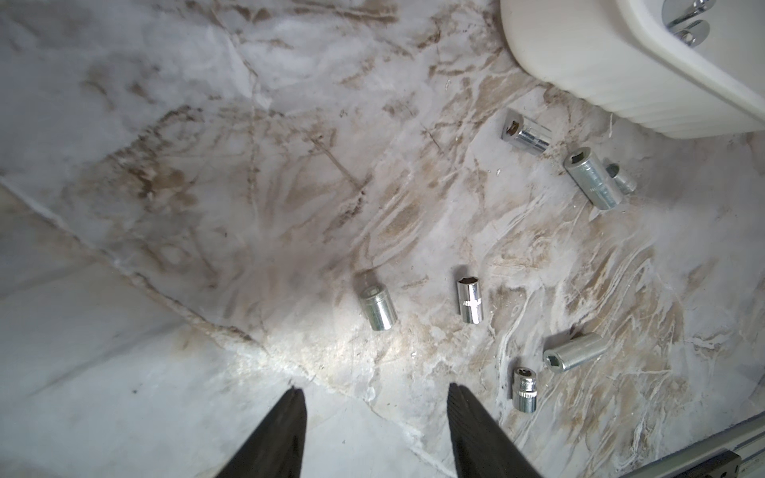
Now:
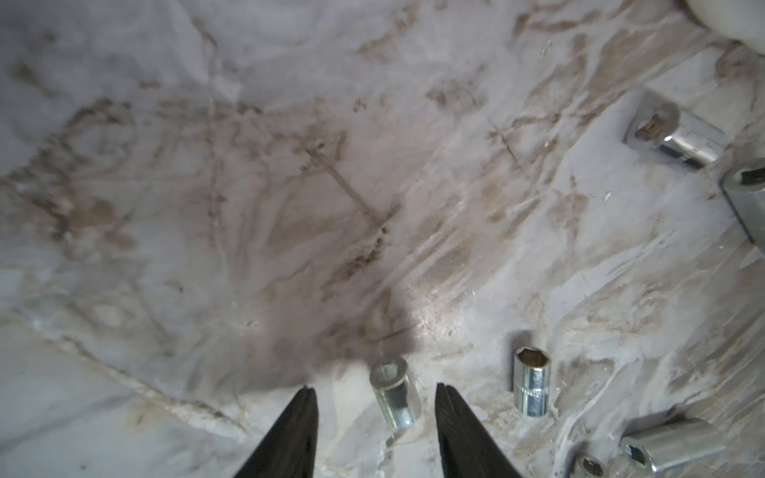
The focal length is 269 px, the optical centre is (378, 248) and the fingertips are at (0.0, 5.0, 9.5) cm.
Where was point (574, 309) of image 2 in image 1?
[491, 249]
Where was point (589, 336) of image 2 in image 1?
[505, 269]
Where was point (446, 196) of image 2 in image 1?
[400, 170]
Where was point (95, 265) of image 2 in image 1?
[166, 216]
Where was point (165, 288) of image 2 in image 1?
[214, 234]
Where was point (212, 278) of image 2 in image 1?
[248, 226]
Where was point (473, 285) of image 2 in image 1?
[424, 232]
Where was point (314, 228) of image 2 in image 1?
[317, 191]
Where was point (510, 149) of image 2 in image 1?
[435, 142]
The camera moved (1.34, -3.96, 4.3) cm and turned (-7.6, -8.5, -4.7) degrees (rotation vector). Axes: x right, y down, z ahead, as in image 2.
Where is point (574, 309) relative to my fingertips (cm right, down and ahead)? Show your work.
Match in image 1: (491, 249)
Lens distortion: small
Corrected for the turn = (491, 249) rotated by (7.6, 8.5, 4.7) degrees = (543, 224)
Disparity in y = 224 − 309 = -85 px
Pixels from centre = 224 − 248 = -24 px
Depth = (focal length × move down − pixels from centre × move ahead) / disparity = (269 × (-3.96) − (-24) × 4.3) / (-85) = (-1065.24 − (-103.2)) / (-85) = -962.04 / (-85) = 11.3 cm
Right of the camera ≈ 8.2 cm
Down from the camera ≈ 2.4 cm
Offset = (right, down, depth) − fingertips = (8.2, 2.4, 11.3) − (0.0, 5.0, 9.5) = (8.2, -2.6, 1.8) cm
If I closed now, would that point be between the fingertips? no
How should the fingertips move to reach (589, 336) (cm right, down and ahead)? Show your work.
Match in image 1: (505, 269)
Lens distortion: small
Corrected for the turn = (505, 269) rotated by (7.6, 8.5, 4.7) degrees = (556, 246)
Disparity in y = 246 − 336 = -90 px
Pixels from centre = 246 − 248 = -2 px
Depth = (focal length × move down − pixels from centre × move ahead) / disparity = (269 × (-3.96) − (-2) × 4.3) / (-90) = (-1065.24 − (-8.6)) / (-90) = -1056.64 / (-90) = 11.7 cm
Right of the camera ≈ 9.2 cm
Down from the camera ≈ 3.6 cm
Offset = (right, down, depth) − fingertips = (9.2, 3.6, 11.7) − (0.0, 5.0, 9.5) = (9.2, -1.4, 2.2) cm
If I closed now, would that point be between the fingertips? no
